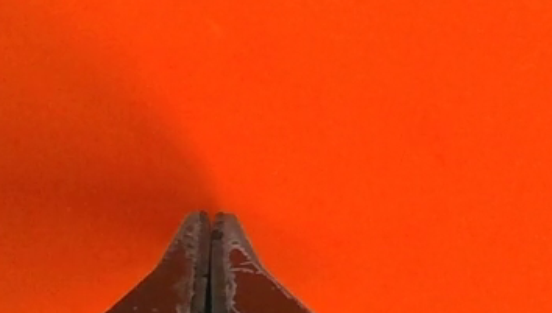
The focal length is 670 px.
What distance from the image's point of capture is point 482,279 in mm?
172

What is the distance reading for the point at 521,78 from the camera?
6.80 inches

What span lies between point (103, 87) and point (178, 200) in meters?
0.030

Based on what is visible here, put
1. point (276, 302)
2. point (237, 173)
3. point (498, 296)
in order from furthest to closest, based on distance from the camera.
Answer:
point (498, 296) → point (237, 173) → point (276, 302)

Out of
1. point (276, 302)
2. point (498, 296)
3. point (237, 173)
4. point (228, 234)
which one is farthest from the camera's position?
point (498, 296)

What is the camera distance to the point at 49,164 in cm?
14.0

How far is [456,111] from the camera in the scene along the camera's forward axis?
16.7cm

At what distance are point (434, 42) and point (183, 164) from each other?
0.068 meters

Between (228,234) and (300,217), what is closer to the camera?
(228,234)

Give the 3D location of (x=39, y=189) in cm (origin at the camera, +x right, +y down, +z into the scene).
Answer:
(-5.1, 0.7, 13.9)

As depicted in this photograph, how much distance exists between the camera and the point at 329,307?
16.1 centimetres

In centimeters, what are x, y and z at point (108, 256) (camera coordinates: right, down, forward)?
(-3.7, 2.2, 14.5)

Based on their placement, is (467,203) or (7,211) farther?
(467,203)

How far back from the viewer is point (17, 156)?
0.137 meters

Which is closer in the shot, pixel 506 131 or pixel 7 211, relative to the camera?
pixel 7 211

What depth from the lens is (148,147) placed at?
0.146 meters

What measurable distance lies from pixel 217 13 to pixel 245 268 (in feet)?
0.217

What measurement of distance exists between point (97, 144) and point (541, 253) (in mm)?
115

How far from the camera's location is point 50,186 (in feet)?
0.459

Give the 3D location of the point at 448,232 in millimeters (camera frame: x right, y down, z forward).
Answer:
(42, 19, 168)

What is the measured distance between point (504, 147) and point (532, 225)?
0.071ft

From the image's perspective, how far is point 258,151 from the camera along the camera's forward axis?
0.504 ft
